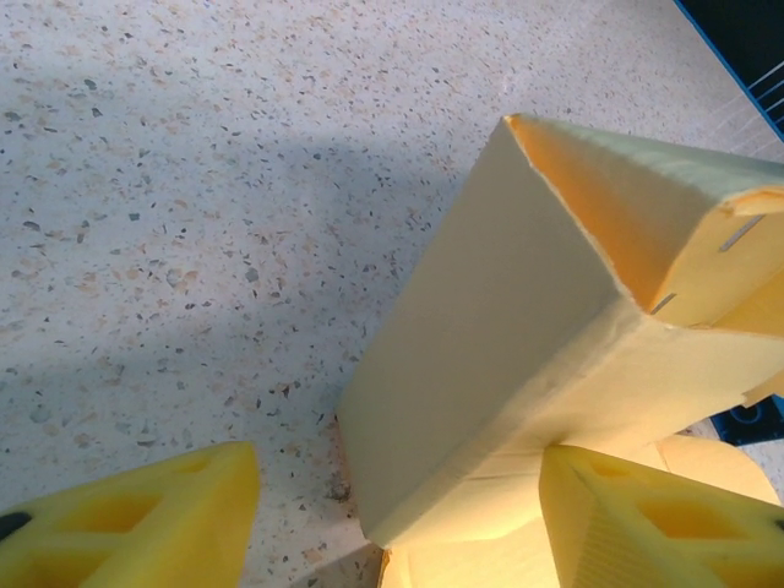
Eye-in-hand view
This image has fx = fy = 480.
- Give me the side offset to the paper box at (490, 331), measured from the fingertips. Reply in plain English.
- The lateral offset of the paper box at (490, 331) from the gripper fingertips is 16 mm right.
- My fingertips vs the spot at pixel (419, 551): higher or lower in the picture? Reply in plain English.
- The fingertips are higher in the picture.
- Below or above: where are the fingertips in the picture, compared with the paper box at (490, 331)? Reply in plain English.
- In the picture, the fingertips are below the paper box at (490, 331).
